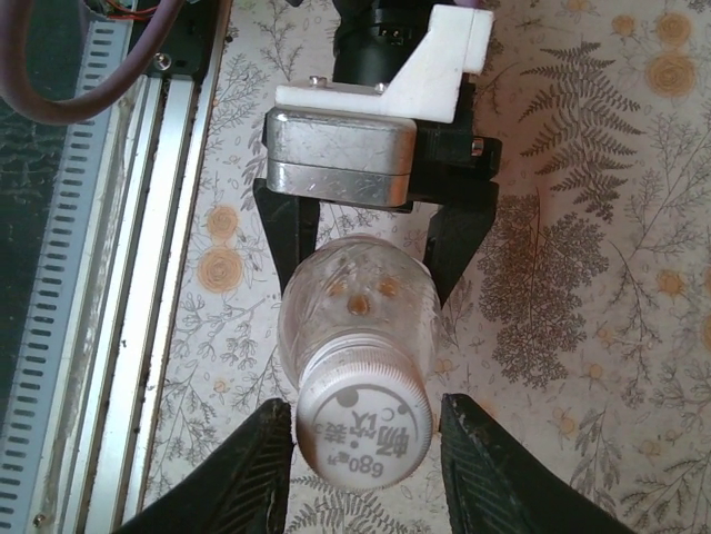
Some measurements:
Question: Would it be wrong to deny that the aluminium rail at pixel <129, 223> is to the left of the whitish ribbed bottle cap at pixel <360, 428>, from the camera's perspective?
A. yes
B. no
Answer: A

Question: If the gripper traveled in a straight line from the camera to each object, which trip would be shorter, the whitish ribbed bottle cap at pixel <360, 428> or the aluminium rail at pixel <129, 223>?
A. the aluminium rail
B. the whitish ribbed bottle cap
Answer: B

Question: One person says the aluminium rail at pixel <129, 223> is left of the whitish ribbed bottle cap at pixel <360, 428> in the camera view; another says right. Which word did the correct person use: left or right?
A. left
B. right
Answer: A

